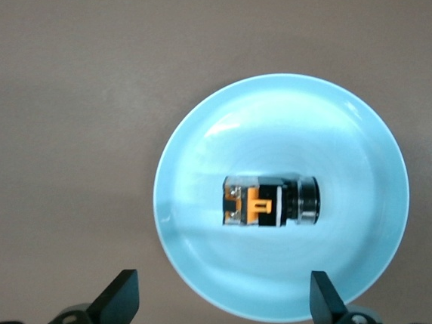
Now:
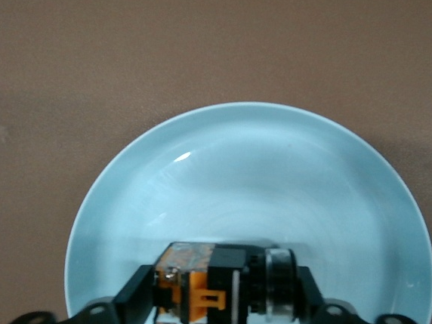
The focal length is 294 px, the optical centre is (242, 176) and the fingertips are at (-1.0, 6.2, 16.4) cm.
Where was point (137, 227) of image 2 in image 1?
[200, 164]
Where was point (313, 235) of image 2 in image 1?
[326, 172]
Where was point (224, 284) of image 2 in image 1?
[271, 196]
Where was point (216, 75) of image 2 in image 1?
[259, 54]
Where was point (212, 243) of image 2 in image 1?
[255, 176]
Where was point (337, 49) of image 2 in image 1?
[348, 36]
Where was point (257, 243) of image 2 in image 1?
[287, 176]
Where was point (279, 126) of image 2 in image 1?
[304, 91]
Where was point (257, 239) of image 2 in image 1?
[287, 173]
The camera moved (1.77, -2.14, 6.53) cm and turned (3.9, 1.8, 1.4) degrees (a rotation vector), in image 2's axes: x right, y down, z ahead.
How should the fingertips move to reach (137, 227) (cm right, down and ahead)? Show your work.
In image 1: (200, 164)
Lens distortion: small
Without the rotation = (200, 164) rotated by (-3.9, -1.8, -1.4) degrees = (191, 185)
Shift in x = 191 - 137 = 54 px
Pixels from centre = 191 - 242 = -51 px
Depth = (focal length × move right - pixels from centre × move ahead) / shift = (294 × 1.77 - (-51) × 6.53) / 54 = (520.38 - (-333.03)) / 54 = 853.41 / 54 = 15.8 cm
Right of the camera = (x - centre x) × depth / focal length = (137 - 242) × 15.8 / 294 = -5.6 cm
Down from the camera = (y - centre y) × depth / focal length = (227 - 176) × 15.8 / 294 = 2.7 cm
From the fingertips = (right, down, depth) - fingertips = (-5.6, 2.7, 15.8) - (-1.0, 6.2, 16.4) = (-4.6, -3.5, -0.6) cm
Between the fingers? no
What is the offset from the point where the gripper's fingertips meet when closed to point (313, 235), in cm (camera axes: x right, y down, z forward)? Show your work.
In image 1: (326, 172)
Lens distortion: small
Without the rotation = (326, 172) rotated by (-3.9, -1.8, -1.4) degrees = (316, 190)
Shift in y = 190 - 235 = -45 px
Pixels from centre = 190 - 176 = 14 px
Depth = (focal length × move down - pixels from centre × move ahead) / shift = (294 × (-2.14) - 14 × 6.53) / (-45) = (-629.16 - 91.42) / (-45) = -720.58 / (-45) = 16.0 cm
Right of the camera = (x - centre x) × depth / focal length = (313 - 242) × 16.0 / 294 = 3.9 cm
Down from the camera = (y - centre y) × depth / focal length = (235 - 176) × 16.0 / 294 = 3.2 cm
From the fingertips = (right, down, depth) - fingertips = (3.9, 3.2, 16.0) - (-1.0, 6.2, 16.4) = (4.9, -3.0, -0.4) cm
Between the fingers? no
